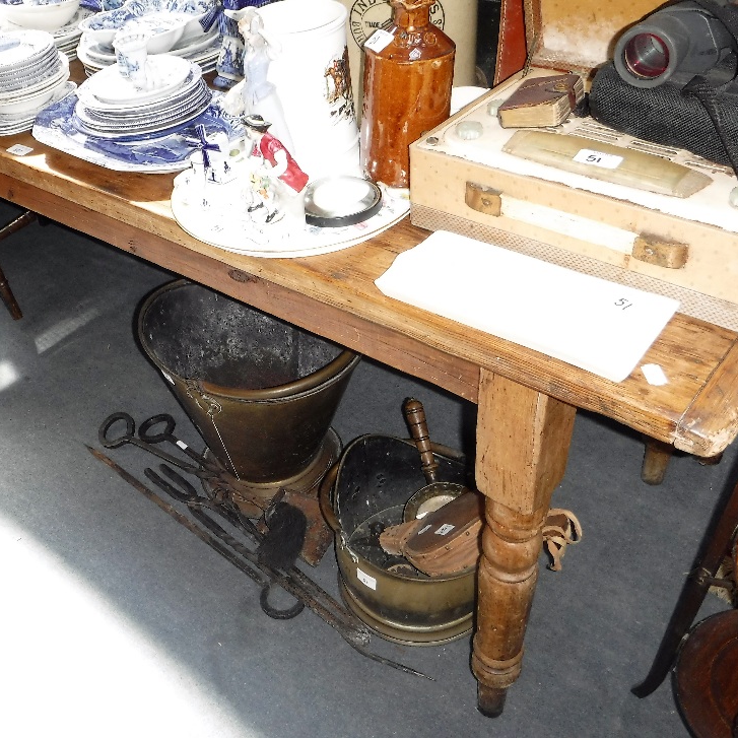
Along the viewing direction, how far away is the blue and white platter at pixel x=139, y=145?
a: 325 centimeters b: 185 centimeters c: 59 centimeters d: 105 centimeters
b
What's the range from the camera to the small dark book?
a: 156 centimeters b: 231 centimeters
a
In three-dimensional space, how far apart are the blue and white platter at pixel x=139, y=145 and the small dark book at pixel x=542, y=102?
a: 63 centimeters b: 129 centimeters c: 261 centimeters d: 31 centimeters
a
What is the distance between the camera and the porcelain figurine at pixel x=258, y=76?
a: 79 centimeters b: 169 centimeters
b
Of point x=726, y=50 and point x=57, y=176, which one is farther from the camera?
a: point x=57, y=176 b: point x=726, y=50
a
